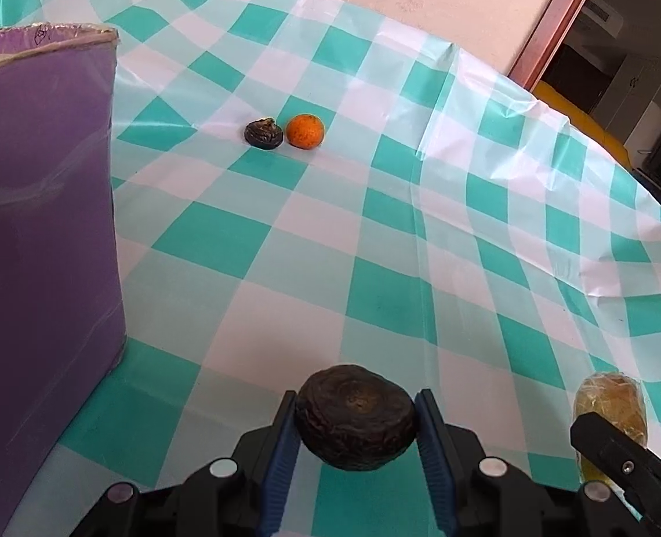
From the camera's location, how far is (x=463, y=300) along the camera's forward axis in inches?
9.58

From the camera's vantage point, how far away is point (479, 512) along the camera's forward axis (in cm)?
5.7

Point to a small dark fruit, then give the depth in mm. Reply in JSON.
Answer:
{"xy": [264, 133], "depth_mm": 314}

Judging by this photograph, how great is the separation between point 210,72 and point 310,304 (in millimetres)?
285

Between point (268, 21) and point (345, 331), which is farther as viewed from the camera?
point (268, 21)

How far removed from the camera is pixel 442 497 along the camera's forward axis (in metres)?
0.068

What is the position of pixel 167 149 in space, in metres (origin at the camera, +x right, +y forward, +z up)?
(-0.140, 0.273, 0.105)

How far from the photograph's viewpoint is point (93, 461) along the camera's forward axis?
3.68 inches

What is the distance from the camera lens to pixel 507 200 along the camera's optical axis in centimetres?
39.9

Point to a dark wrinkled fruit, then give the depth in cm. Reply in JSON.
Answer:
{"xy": [355, 425], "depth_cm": 10.0}

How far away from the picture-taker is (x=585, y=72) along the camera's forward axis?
3.121 m

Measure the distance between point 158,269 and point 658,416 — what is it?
1.501ft

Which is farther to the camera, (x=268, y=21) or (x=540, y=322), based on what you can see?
(x=268, y=21)

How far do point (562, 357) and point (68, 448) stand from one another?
318mm

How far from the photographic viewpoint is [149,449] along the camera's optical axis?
0.106 m

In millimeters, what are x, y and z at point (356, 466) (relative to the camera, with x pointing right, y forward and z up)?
(7, 99, -61)

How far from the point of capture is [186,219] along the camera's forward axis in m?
0.211

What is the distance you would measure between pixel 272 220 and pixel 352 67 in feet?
0.880

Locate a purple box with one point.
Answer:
(2, 256)

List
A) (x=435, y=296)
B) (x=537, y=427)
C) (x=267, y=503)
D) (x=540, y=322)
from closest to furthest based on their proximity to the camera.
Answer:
(x=267, y=503)
(x=537, y=427)
(x=435, y=296)
(x=540, y=322)
